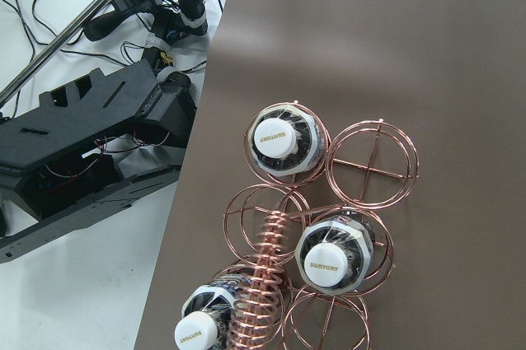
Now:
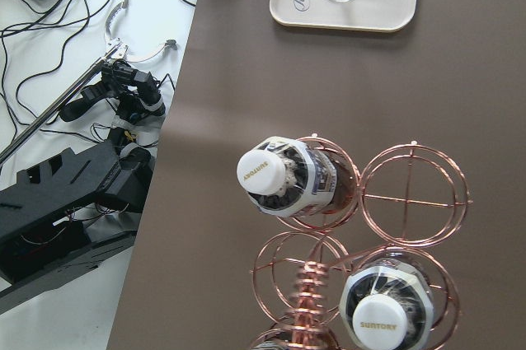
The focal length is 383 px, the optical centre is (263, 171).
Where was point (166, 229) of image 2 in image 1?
[216, 164]
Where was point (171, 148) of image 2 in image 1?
[220, 69]
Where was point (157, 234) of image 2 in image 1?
[205, 169]
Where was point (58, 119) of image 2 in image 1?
[83, 37]
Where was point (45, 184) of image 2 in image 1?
[74, 108]
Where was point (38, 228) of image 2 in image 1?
[67, 158]
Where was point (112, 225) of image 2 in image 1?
[147, 160]
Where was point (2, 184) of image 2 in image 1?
[20, 109]
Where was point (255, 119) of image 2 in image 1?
[326, 34]
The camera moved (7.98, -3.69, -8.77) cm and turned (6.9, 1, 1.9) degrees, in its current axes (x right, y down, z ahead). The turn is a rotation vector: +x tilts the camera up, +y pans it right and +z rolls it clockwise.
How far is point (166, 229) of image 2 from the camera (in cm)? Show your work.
Same point in image 1: (216, 164)
Lens distortion: small
Corrected for the turn = (216, 164) rotated by (-6.9, -1, -1.9) degrees = (209, 212)
Parallax in x = 209 - 166 = 43 px
Pixels from centre = 209 - 263 = -54 px
Depth = (focal length * move right - pixels from centre * move ahead) / parallax = (383 * 7.98 - (-54) * (-8.77)) / 43 = (3056.34 - 473.58) / 43 = 2582.76 / 43 = 60.1 cm
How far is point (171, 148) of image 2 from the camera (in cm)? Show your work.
Same point in image 1: (220, 69)
Lens distortion: small
Corrected for the turn = (220, 69) rotated by (-6.9, -1, -1.9) degrees = (212, 118)
Parallax in x = 212 - 171 = 41 px
Pixels from centre = 212 - 263 = -51 px
Depth = (focal length * move right - pixels from centre * move ahead) / parallax = (383 * 7.98 - (-51) * (-8.77)) / 41 = (3056.34 - 447.27) / 41 = 2609.07 / 41 = 63.6 cm
